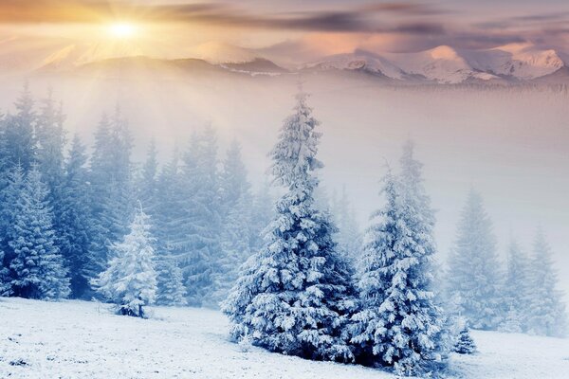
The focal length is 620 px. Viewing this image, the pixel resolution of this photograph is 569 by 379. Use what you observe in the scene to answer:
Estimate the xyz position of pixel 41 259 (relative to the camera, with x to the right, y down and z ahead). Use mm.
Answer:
(-18789, 5384, 47938)

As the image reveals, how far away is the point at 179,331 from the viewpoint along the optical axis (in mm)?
36188

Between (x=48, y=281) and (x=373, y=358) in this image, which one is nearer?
(x=373, y=358)

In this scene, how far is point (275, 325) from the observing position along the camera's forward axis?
108 feet

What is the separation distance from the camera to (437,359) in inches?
1291

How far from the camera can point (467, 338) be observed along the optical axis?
137 feet

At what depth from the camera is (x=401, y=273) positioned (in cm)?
3234

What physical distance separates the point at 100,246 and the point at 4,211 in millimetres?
9574

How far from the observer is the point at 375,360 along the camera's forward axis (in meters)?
33.8

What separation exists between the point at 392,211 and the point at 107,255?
32615mm

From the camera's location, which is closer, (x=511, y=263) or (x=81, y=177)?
(x=81, y=177)

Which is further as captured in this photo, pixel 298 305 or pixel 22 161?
pixel 22 161

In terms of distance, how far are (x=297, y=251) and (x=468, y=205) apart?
135 ft

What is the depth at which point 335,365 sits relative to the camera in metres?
32.0

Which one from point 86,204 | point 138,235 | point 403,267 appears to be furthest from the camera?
point 86,204

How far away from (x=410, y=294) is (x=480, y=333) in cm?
3029

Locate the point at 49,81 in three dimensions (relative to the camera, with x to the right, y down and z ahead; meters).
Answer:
(-25.13, -11.52, 66.44)

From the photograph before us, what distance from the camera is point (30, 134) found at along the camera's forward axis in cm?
6075

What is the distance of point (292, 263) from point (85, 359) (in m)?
13.4

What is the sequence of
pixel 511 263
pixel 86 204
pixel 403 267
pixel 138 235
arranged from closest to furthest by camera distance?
pixel 403 267 < pixel 138 235 < pixel 86 204 < pixel 511 263

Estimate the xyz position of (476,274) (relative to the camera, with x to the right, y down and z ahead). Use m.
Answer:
(20.52, 9.07, 66.31)

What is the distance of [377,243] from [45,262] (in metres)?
27.1

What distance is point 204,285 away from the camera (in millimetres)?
62906
